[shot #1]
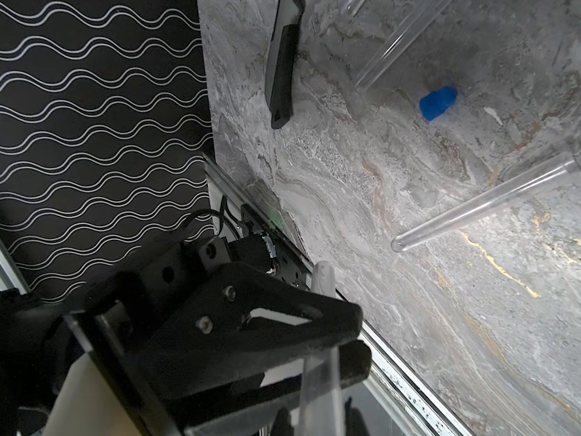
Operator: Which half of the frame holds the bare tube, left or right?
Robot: right
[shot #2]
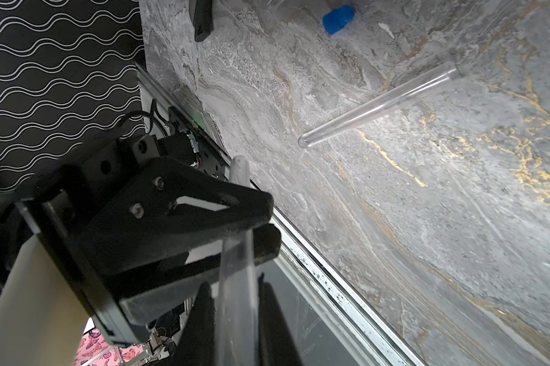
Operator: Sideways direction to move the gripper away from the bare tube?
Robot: left
